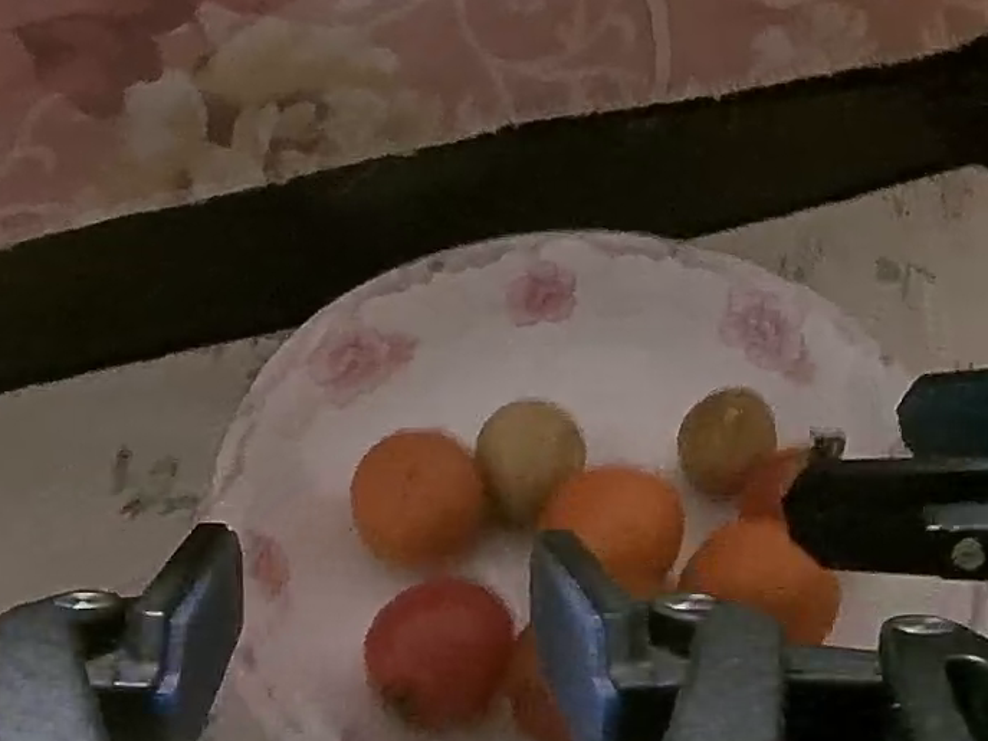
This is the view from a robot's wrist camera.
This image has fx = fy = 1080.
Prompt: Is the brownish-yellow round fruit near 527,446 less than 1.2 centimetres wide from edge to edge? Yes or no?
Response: No.

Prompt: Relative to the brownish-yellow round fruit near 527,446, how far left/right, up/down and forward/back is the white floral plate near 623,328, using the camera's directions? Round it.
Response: Right: 3 centimetres, up: 3 centimetres and forward: 5 centimetres.

